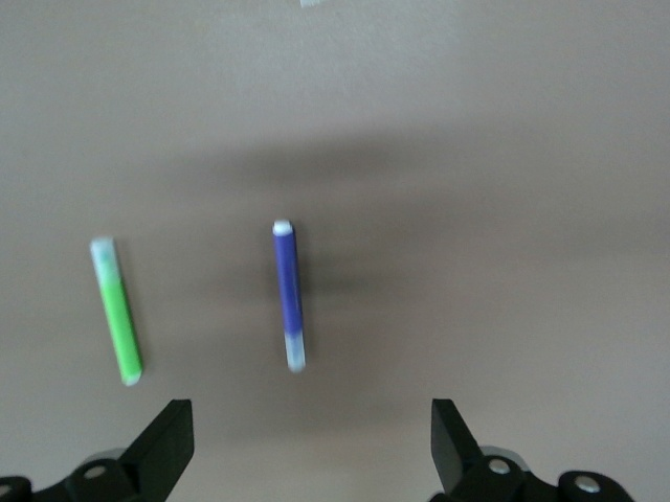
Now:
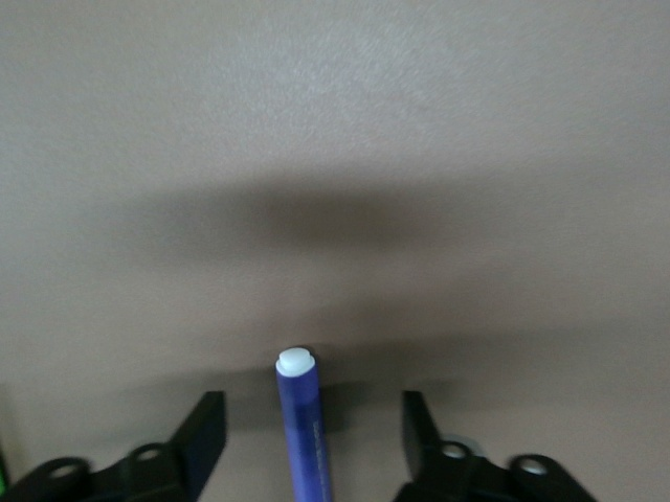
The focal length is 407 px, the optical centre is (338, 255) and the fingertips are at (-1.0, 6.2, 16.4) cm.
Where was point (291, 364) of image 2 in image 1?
[280, 229]
